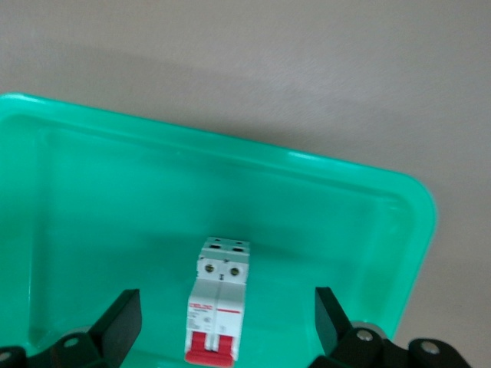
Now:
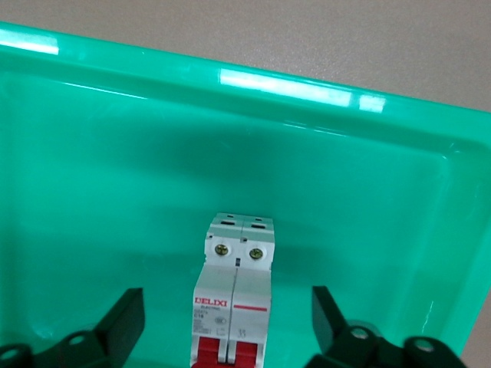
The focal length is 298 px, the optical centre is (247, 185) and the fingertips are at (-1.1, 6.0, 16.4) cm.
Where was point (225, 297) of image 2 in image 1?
[211, 303]
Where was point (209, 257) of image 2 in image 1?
[200, 273]
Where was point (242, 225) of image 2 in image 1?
[226, 249]
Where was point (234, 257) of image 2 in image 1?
[218, 274]
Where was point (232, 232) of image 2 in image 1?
[218, 255]
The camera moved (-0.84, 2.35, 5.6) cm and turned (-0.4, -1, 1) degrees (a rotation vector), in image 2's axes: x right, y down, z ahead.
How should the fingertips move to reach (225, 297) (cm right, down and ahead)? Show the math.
Same point in image 1: (211, 303)
Lens distortion: small
With the camera's turn undone = (211, 303) rotated by (0.4, 1, -1) degrees = (218, 301)
Shift in x = 218 - 225 = -7 px, too small to triangulate
Depth ~ 13.1 cm
Right of the camera = (x - centre x) * depth / focal length = (225 - 247) * 13.1 / 298 = -1.0 cm
Down from the camera = (y - centre y) * depth / focal length = (297 - 185) * 13.1 / 298 = 4.9 cm
From the fingertips = (right, down, depth) - fingertips = (-1.0, 4.9, 13.1) - (-1.1, 6.0, 16.4) = (0.1, -1.1, -3.3) cm
Between the fingers? maybe
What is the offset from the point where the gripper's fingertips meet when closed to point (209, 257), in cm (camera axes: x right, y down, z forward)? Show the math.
Same point in image 1: (200, 273)
Lens distortion: small
With the camera's turn undone = (200, 273) rotated by (0.4, 1, -1) degrees = (207, 271)
Shift in y = 271 - 257 = 14 px
Pixels from centre = 271 - 185 = 86 px
Depth = (focal length * move down - pixels from centre * move ahead) / shift = (298 * 2.35 - 86 * 5.6) / 14 = (700.3 - 481.6) / 14 = 218.7 / 14 = 15.6 cm
Right of the camera = (x - centre x) * depth / focal length = (209 - 247) * 15.6 / 298 = -2.0 cm
Down from the camera = (y - centre y) * depth / focal length = (257 - 185) * 15.6 / 298 = 3.8 cm
From the fingertips = (right, down, depth) - fingertips = (-2.0, 3.8, 15.6) - (-1.1, 6.0, 16.4) = (-0.9, -2.2, -0.8) cm
Between the fingers? no
